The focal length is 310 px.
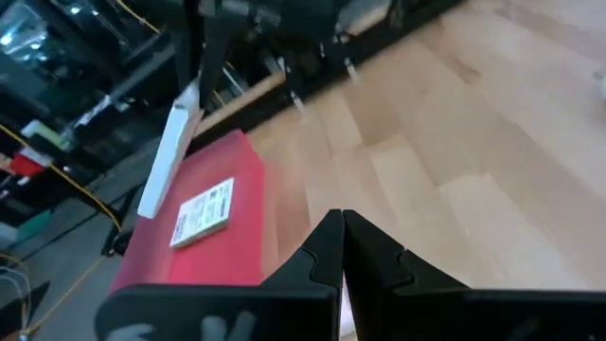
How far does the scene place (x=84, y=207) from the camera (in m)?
3.40

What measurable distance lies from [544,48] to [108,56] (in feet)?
3.32

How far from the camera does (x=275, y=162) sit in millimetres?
479

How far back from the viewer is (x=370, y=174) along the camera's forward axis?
1.174 feet

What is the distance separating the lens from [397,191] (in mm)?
322

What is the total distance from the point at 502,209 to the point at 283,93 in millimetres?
422

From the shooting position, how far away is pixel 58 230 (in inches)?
134.75

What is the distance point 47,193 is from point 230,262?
459.1 centimetres

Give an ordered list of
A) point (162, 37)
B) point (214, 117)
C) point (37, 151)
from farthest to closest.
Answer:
point (37, 151) → point (162, 37) → point (214, 117)

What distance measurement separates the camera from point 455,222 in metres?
0.27

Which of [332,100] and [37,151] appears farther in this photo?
[37,151]

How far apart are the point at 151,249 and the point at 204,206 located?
0.312 ft

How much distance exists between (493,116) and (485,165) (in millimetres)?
66

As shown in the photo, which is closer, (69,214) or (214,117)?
(214,117)

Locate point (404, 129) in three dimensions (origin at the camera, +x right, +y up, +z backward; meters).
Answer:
(0.121, 0.055, -0.375)

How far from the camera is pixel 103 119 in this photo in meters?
1.85

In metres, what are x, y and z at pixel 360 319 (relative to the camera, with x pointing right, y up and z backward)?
(0.015, -0.040, -0.083)

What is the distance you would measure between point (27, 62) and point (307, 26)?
3.72 metres

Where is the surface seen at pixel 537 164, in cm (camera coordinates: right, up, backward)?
(20.1, 0.8, -26.3)

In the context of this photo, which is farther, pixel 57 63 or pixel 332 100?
pixel 57 63

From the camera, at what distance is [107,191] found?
10.656ft

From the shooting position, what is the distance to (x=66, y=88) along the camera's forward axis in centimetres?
292.2

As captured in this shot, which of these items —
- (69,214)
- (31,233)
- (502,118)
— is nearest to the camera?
(502,118)
